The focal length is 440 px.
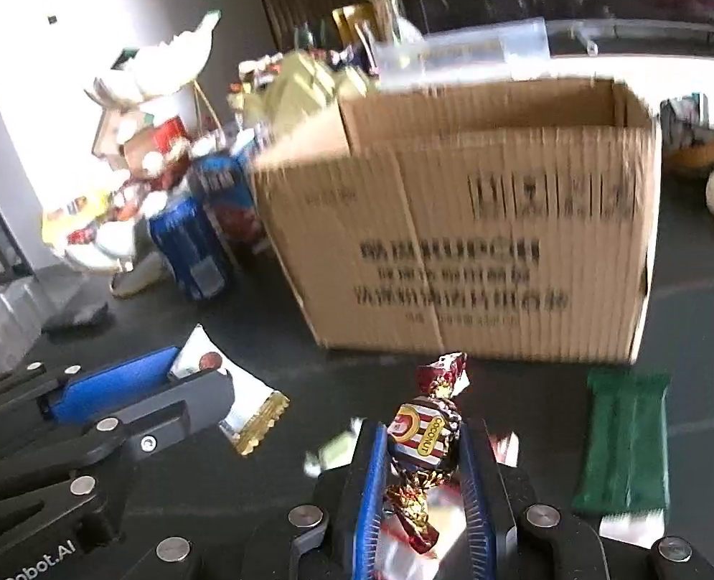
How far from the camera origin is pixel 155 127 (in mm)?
2218

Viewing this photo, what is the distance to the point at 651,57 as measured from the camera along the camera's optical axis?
0.975m

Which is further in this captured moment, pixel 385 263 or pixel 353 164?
pixel 385 263

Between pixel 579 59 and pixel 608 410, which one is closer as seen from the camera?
pixel 608 410

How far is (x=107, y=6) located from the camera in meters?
1.937

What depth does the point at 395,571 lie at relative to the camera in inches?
7.55

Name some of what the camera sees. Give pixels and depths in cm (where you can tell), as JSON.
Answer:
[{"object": "clear packet", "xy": [409, 566]}, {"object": "green packet", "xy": [624, 443], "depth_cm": 19.5}]

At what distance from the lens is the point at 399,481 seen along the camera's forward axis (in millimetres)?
110

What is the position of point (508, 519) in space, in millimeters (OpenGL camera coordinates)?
(28, -44, -73)

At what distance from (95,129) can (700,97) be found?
2.626 metres

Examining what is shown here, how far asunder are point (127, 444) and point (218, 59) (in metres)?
3.467

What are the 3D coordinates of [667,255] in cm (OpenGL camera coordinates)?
(26.0, 3.3, -30.7)

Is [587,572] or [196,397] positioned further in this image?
[196,397]

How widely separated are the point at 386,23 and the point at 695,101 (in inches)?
50.67

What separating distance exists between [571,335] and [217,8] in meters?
3.601

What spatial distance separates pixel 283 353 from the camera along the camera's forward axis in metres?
0.358

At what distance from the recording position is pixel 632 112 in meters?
0.221

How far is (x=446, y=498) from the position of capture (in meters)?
0.212
